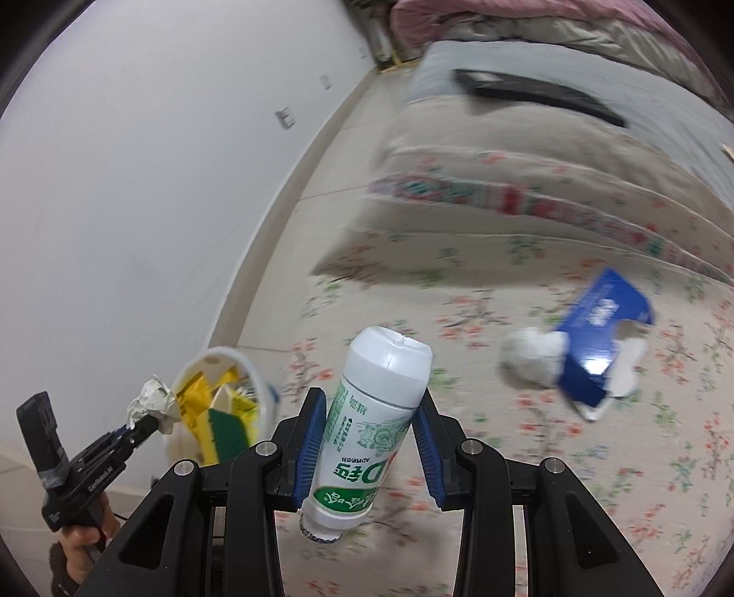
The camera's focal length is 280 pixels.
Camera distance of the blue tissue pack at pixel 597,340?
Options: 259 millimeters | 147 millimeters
147 millimeters
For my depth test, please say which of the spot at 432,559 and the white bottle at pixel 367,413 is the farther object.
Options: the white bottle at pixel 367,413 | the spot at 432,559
the spot at 432,559
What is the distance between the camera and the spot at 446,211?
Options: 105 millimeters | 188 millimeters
188 millimeters
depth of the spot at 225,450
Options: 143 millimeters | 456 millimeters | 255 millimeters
255 millimeters
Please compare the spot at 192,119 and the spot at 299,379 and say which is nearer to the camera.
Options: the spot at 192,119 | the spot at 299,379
the spot at 299,379
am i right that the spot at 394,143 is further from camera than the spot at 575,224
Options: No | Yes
Yes
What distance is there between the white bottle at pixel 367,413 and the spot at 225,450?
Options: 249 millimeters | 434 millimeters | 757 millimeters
249 millimeters
